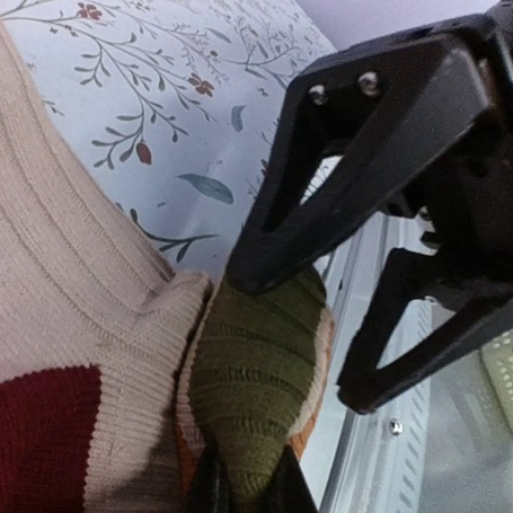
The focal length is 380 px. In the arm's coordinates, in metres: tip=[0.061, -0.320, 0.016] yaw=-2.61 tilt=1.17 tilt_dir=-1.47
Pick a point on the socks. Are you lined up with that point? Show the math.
Socks: at (26, 283)
Going straight down, the gripper lands at: (208, 460)
Error right in the picture ≈ -0.061 m
Error up in the picture ≈ 0.037 m
Picture right, in the arm's axes = (cos(yaw), sin(yaw)) = (cos(-2.61), sin(-2.61)) = (-0.862, -0.507)
Picture up, in the arm's axes = (-sin(yaw), cos(yaw)) = (0.507, -0.862)
Move = error right * picture right + error up * picture up = -0.061 * (-0.862, -0.507) + 0.037 * (0.507, -0.862) = (0.071, -0.001) m
Goal = tip + move = (0.061, -0.320) + (0.071, -0.001) = (0.132, -0.321) m
Length of the move = sqrt(0.071^2 + (-0.001)^2) = 0.071 m
Lined up (within 0.02 m)? 0.071 >= 0.02, so no
